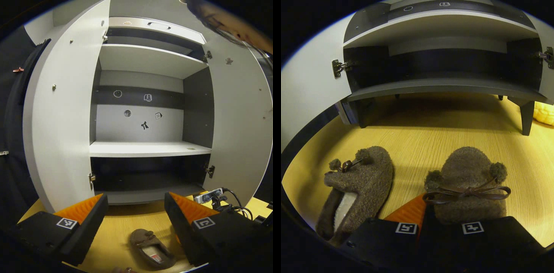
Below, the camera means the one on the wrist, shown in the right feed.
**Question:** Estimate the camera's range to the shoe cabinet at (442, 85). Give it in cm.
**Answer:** 19.0 cm

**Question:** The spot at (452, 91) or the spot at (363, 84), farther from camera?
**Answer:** The spot at (363, 84)

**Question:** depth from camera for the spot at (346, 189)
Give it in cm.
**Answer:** 11.2 cm

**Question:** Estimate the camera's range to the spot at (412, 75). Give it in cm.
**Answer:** 35.4 cm

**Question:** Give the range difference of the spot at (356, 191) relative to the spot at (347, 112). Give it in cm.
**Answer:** -27.8 cm

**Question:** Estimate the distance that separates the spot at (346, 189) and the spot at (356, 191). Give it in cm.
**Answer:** 1.4 cm

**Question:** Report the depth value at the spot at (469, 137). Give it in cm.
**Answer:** 24.9 cm

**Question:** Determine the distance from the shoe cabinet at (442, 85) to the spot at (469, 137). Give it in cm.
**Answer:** 14.0 cm

